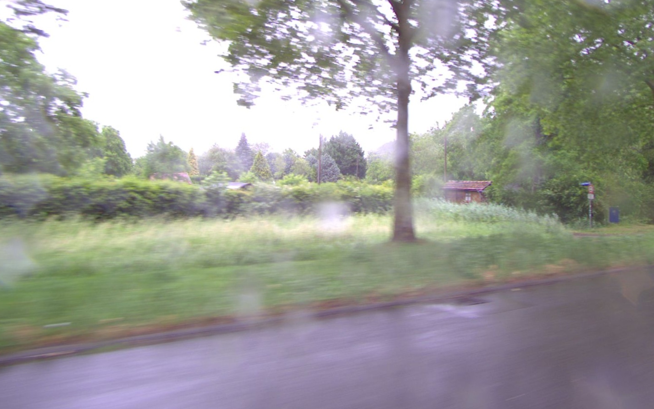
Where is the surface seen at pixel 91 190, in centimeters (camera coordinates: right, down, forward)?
(-1028, -59, 1964)

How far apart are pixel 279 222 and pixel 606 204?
24.9m

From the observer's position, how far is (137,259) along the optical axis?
13.7 m

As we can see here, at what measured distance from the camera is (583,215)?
32.6 m

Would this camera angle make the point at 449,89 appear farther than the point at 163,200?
No

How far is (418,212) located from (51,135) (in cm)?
2086

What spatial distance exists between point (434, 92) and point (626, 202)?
28065 mm

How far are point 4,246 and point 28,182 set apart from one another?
5460 millimetres

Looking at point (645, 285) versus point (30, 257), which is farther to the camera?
point (30, 257)

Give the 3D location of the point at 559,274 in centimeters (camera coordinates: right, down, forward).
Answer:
(428, 124, 842)

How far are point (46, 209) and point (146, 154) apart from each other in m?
28.1

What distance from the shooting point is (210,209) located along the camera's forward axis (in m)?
24.3

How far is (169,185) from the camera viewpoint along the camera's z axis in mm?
21935

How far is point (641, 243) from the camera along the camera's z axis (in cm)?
1143

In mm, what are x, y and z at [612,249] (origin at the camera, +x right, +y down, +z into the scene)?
(6537, 975, 10453)

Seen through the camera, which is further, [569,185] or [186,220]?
[569,185]

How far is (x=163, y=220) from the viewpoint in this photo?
22077 mm

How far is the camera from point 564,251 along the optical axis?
9.52 metres

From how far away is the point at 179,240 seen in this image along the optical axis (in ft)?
52.8

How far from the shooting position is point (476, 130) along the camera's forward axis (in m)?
38.4

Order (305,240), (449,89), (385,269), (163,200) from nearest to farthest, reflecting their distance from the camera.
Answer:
1. (385,269)
2. (449,89)
3. (305,240)
4. (163,200)

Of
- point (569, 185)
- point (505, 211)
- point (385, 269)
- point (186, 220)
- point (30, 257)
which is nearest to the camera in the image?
point (385, 269)

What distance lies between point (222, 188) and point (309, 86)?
1111 cm
